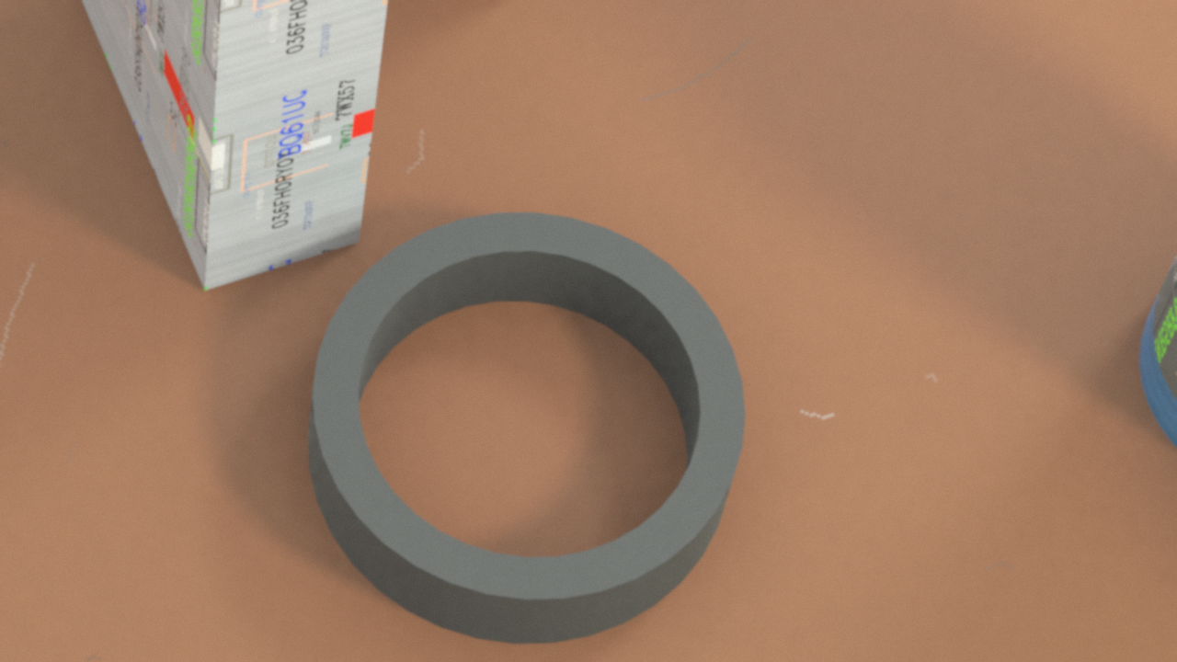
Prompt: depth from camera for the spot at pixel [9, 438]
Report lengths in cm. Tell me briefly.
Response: The depth of the spot at pixel [9, 438] is 96 cm.

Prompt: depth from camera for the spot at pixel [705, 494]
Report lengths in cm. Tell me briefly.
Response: The depth of the spot at pixel [705, 494] is 95 cm.

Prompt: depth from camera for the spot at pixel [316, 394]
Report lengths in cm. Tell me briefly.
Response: The depth of the spot at pixel [316, 394] is 95 cm.

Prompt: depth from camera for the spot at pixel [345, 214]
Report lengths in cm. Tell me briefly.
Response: The depth of the spot at pixel [345, 214] is 98 cm.

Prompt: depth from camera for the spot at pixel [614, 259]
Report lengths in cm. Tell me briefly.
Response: The depth of the spot at pixel [614, 259] is 97 cm.

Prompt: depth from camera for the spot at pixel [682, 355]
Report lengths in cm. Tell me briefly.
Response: The depth of the spot at pixel [682, 355] is 97 cm.

